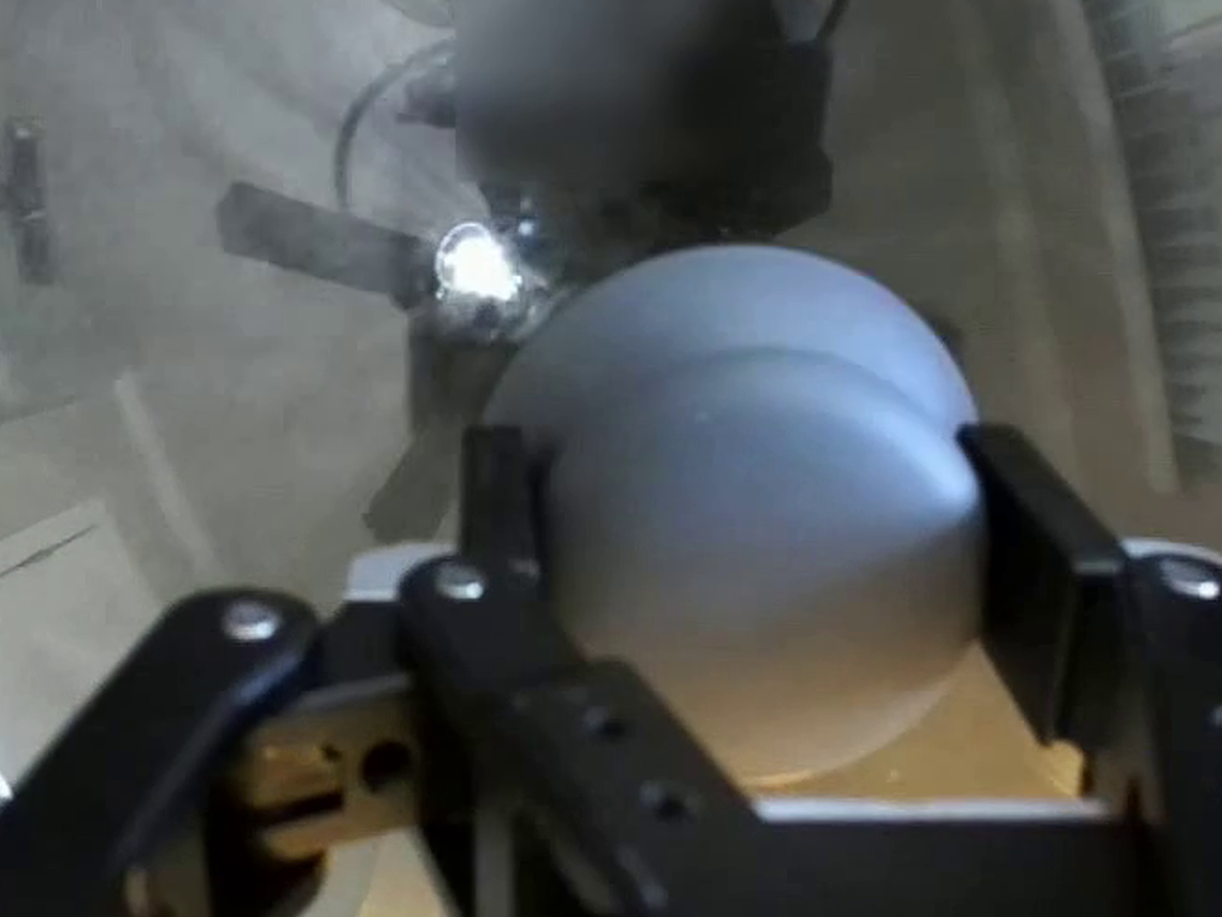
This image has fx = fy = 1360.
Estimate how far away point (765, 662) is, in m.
0.145
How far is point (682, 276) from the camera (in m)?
0.158
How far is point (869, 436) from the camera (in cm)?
14.0
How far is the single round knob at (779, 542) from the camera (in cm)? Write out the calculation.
Actual size ≈ 6.0 cm
Edge pixels: (672, 254), (860, 758)
Size in the image = √((860 - 672)² + (758 - 254)²) = 538 px
Depth = focal length × actual size / size in the image = 1360 × 6.0 / 538 = 15.2 cm
